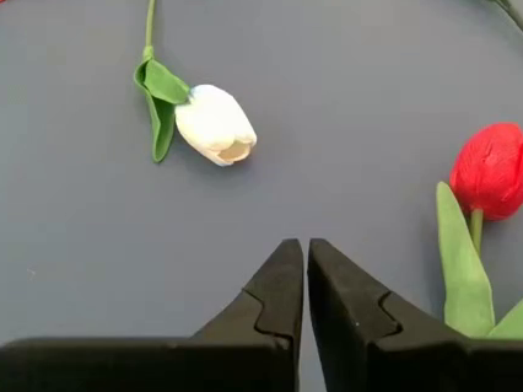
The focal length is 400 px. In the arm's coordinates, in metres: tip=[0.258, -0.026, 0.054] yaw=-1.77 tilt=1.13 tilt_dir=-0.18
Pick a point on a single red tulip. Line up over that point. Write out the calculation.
Single red tulip: at (490, 170)
Spot straight below the gripper: (304, 341)
Gap right in the image ~ 0.083 m
Gap up in the image ~ 0.060 m
Image right, in the arm's axes = (cos(yaw), sin(yaw)) = (cos(-1.77), sin(-1.77)) = (-0.198, -0.980)
Image up, in the arm's axes = (-sin(yaw), cos(yaw)) = (0.980, -0.198)
Move = gap right * image right + gap up * image up = 0.083 * (-0.198, -0.980) + 0.060 * (0.980, -0.198) = (0.042, -0.093) m
Goal = tip + move = (0.258, -0.026) + (0.042, -0.093) = (0.300, -0.119) m
Distance to move = sqrt(0.042**2 + (-0.093)**2) = 0.102 m
Lined up already (within 0.02 m)? 0.102 >= 0.02, so no
